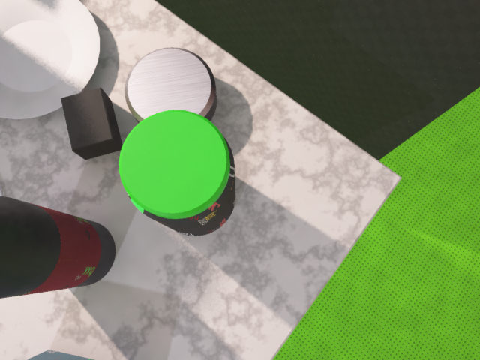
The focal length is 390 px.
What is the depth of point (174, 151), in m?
0.243
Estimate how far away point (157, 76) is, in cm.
36.2
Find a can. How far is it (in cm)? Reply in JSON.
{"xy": [170, 84], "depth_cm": 36.1}
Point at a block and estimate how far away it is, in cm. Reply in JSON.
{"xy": [91, 124], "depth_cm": 35.4}
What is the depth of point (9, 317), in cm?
35.1
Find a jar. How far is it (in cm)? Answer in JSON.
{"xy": [179, 172], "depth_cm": 24.0}
